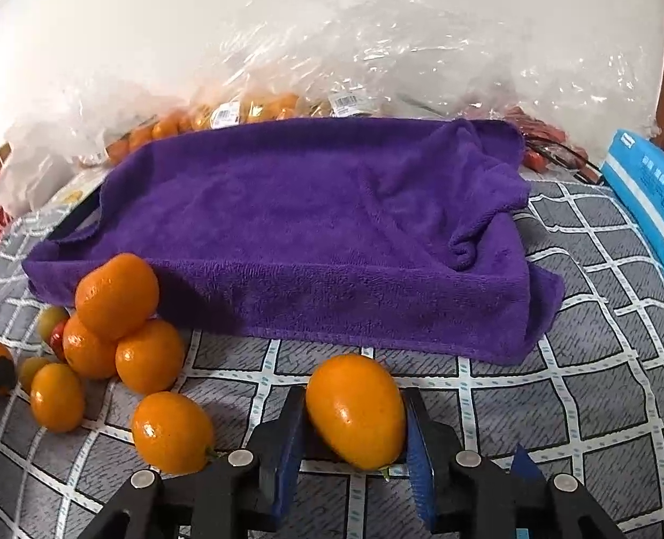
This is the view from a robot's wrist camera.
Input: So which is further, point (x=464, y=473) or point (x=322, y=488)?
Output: point (x=322, y=488)
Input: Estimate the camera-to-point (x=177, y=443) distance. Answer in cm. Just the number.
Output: 9.1
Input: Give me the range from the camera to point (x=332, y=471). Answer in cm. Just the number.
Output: 9.7
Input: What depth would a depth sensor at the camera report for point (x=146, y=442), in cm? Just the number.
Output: 9.1
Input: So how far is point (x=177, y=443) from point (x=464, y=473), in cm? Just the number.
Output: 9.0
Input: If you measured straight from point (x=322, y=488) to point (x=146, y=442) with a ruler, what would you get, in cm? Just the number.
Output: 6.5
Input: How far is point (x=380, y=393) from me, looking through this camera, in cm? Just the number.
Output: 9.7
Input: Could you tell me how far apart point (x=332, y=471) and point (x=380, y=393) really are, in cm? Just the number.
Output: 3.4
